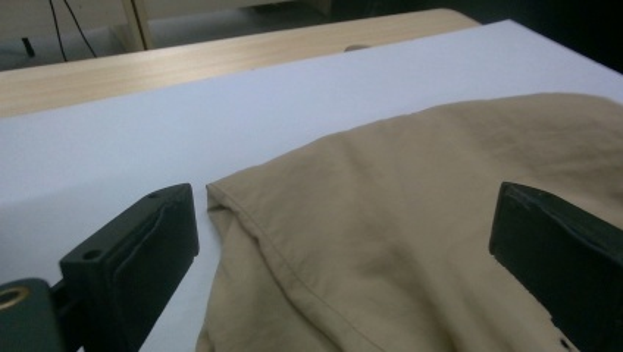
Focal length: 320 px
Question: Please report the distance between the lens and pixel (369, 59). (in mm) Return JSON.
Answer: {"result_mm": 324}

Question: So how far away from us is pixel (404, 244) in this picture in mm? Return JSON.
Answer: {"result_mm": 165}

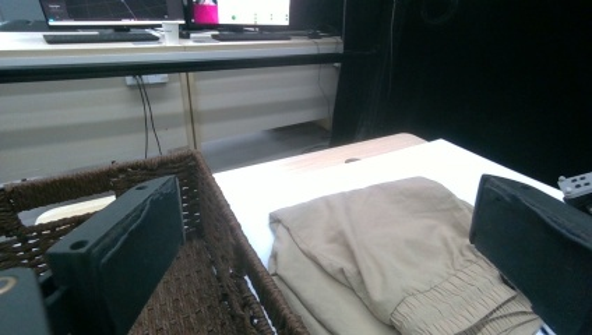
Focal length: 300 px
Question: Please report the distance between the lens and pixel (433, 62). (in mm) Return JSON.
Answer: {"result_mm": 1310}

Question: So how far away from us is pixel (20, 148) in this picture in mm? Return JSON.
Answer: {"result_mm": 1167}

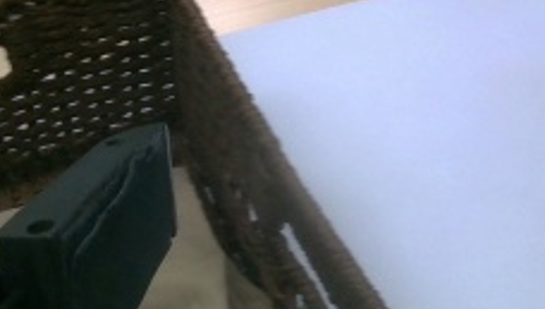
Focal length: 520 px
Question: Please report the distance between the lens and pixel (290, 262). (in mm) Return JSON.
Answer: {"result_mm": 237}

Question: So how far away from us is pixel (314, 188) in this picture in mm? Return JSON.
Answer: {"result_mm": 342}

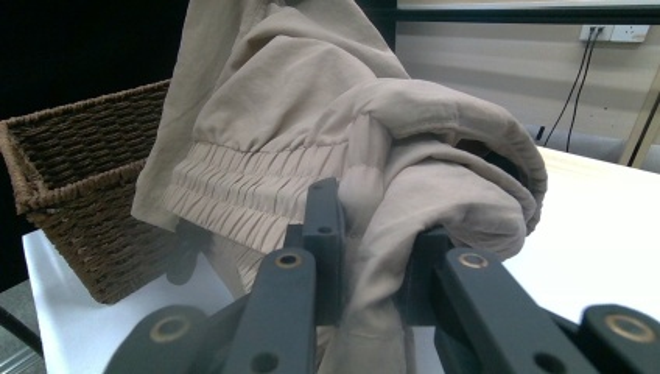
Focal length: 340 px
Question: Please report the distance between the lens and pixel (302, 329). (in mm) Return JSON.
Answer: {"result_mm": 52}

Question: So how far away from us is pixel (154, 262) in this picture in mm? Return JSON.
Answer: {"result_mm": 327}

